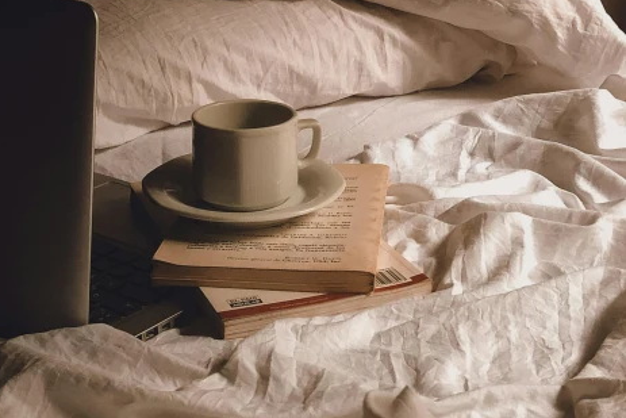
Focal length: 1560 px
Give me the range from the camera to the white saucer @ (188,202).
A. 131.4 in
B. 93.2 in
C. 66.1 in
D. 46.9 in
D.
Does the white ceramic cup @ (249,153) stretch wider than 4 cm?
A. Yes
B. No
A.
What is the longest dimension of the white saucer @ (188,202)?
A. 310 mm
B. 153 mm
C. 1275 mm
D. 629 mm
B.
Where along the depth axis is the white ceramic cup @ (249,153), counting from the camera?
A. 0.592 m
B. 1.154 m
B.
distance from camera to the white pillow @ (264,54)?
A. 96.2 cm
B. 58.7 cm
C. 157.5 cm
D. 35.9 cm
C.
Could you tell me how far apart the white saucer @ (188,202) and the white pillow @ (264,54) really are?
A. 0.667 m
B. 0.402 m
B.
